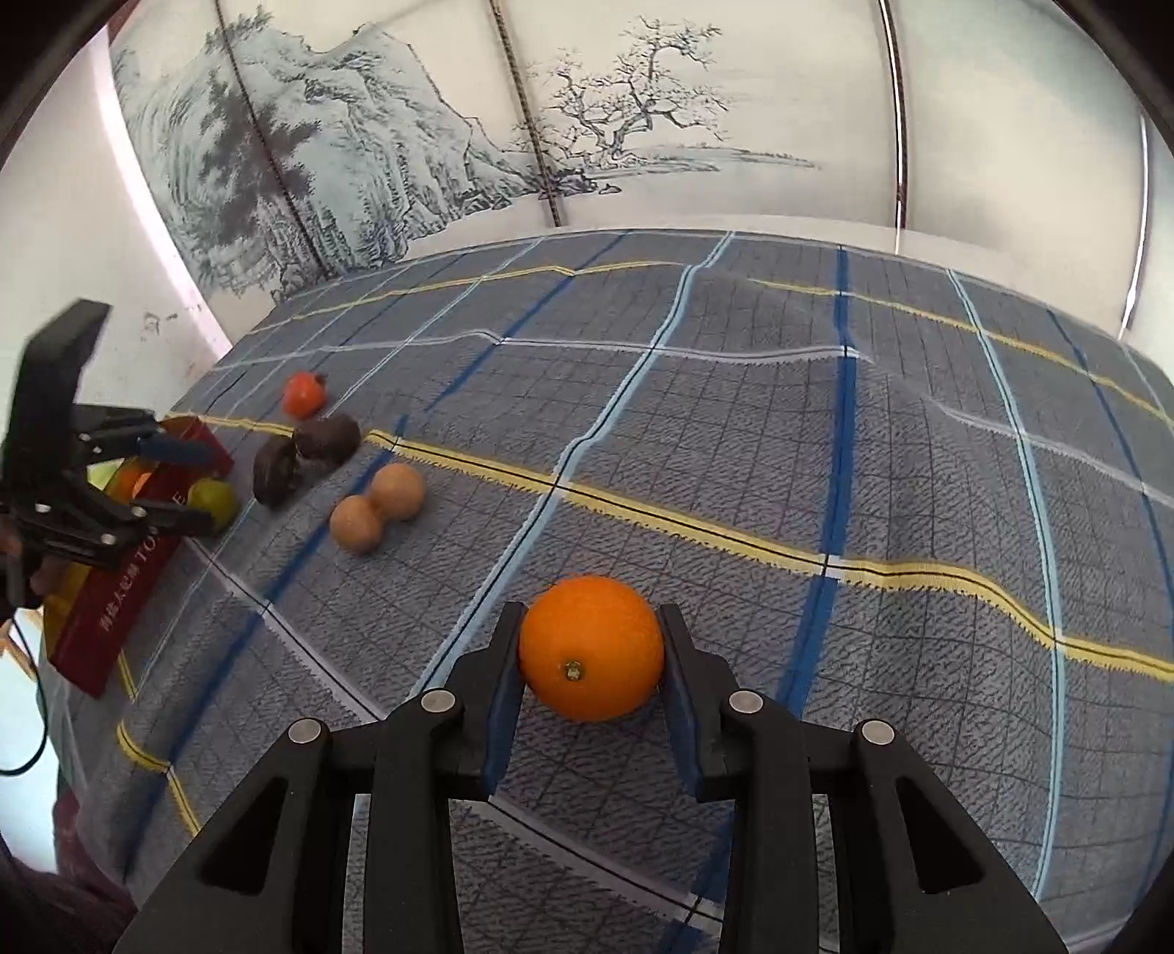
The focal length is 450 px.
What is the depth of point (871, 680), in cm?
10.2
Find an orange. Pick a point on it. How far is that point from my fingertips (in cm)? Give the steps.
Where the fingertips would meet: at (592, 621), depth ≈ 12.9 cm
Orange: at (591, 650), depth ≈ 9.0 cm
Forward = object depth − fingertip depth = 9.0 − 12.9 = -3.9 cm
Right of the fingertips ≈ 0.0 cm
Down from the fingertips ≈ -0.5 cm
Distance = √(forward² + right² + down²) = √((-3.9)² + 0.0² + (-0.5)²) = 3.9 cm
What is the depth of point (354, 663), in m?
0.143
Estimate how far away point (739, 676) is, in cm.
11.5
